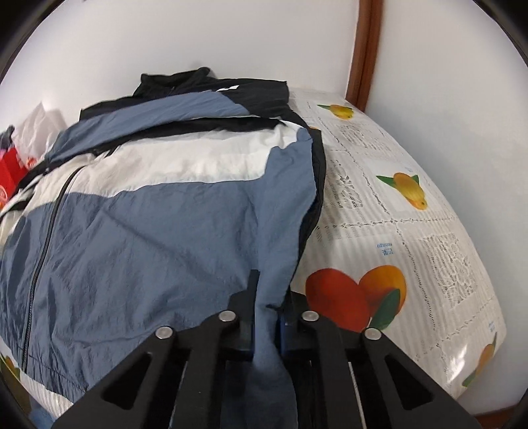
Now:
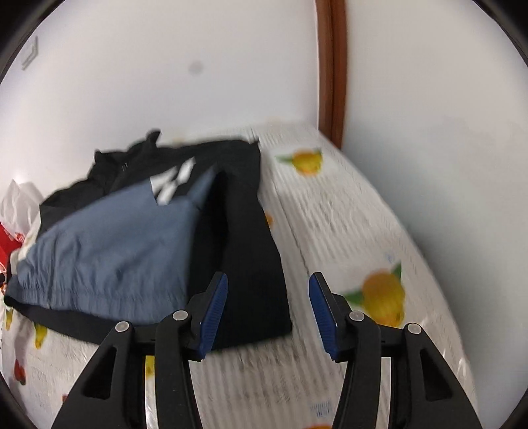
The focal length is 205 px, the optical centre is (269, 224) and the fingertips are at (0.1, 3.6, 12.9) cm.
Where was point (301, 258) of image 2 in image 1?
[345, 151]
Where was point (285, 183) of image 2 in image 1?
[325, 117]
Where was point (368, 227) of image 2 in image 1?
[391, 152]
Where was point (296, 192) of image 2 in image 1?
[335, 123]
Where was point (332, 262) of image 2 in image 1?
[368, 158]
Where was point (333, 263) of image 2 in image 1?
[369, 158]
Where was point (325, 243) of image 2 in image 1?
[361, 149]
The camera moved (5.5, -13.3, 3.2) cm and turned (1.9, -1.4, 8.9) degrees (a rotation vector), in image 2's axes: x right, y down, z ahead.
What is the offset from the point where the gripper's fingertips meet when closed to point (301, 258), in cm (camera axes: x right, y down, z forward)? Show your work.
Same point in image 1: (345, 151)
Lens distortion: too large to triangulate
Depth by eye ≈ 20.6 cm
Right of the camera = (x − centre x) × depth ÷ focal length = (301 − 269) × 20.6 ÷ 205 = 3.2 cm
Down from the camera = (y − centre y) × depth ÷ focal length = (258 − 224) × 20.6 ÷ 205 = 3.4 cm
From the fingertips = (right, down, depth) − fingertips = (3.2, 3.4, 20.6) − (0.1, 3.6, 12.9) = (3.1, -0.2, 7.7) cm
Is that point where the fingertips would close? no
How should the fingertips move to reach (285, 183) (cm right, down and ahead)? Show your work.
Same point in image 1: (325, 117)
Lens distortion: too large to triangulate
Depth by eye ≈ 28.8 cm
Right of the camera ≈ 2.4 cm
Down from the camera ≈ -5.9 cm
From the fingertips = (right, down, depth) − fingertips = (2.4, -5.9, 28.8) − (0.1, 3.6, 12.9) = (2.3, -9.5, 15.9) cm
Is that point where the fingertips would close? no
